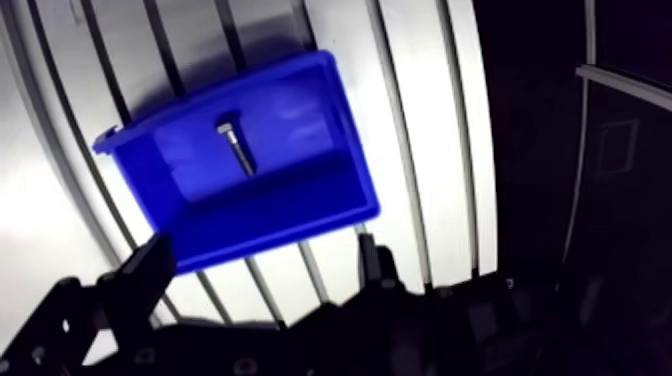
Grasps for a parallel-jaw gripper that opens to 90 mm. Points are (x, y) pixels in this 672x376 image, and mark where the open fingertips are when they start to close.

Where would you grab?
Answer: [[221, 154], [257, 139]]

